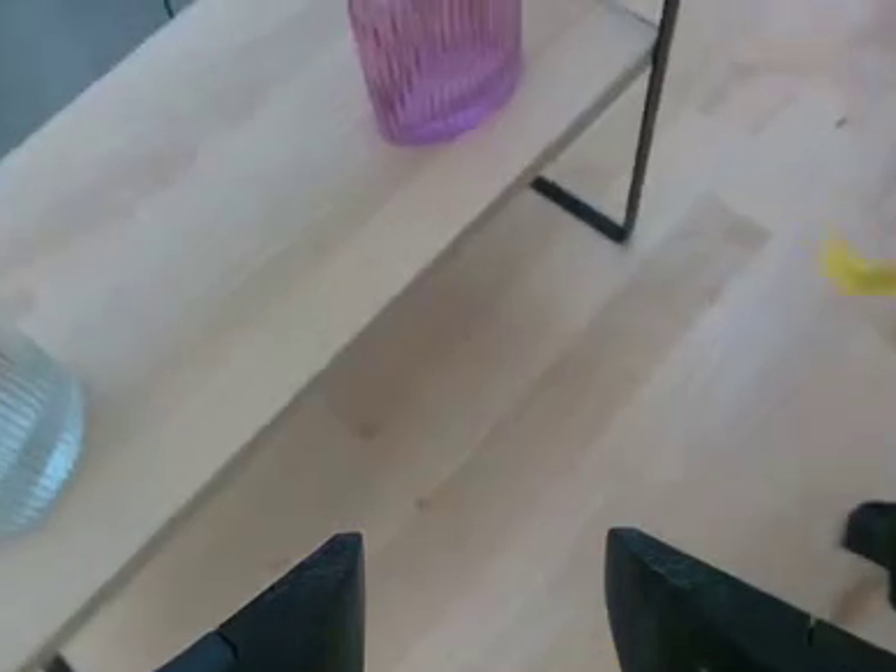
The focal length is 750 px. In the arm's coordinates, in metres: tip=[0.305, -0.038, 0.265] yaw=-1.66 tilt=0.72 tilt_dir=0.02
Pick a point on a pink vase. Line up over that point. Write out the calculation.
Pink vase: at (435, 58)
Spot straight below the gripper: (487, 666)
Offset right in the image ~ -0.011 m
Offset up in the image ~ 0.211 m
Image right, in the arm's axes = (cos(yaw), sin(yaw)) = (cos(-1.66), sin(-1.66)) = (-0.089, -0.996)
Image up, in the arm's axes = (-sin(yaw), cos(yaw)) = (0.996, -0.089)
Move = offset right * image right + offset up * image up = -0.011 * (-0.089, -0.996) + 0.211 * (0.996, -0.089) = (0.211, -0.008) m
Goal = tip + move = (0.305, -0.038) + (0.211, -0.008) = (0.516, -0.046) m
Length of the move = sqrt(0.211**2 + (-0.008)**2) = 0.211 m
Already lined up (within 0.02 m)? 0.211 >= 0.02, so no
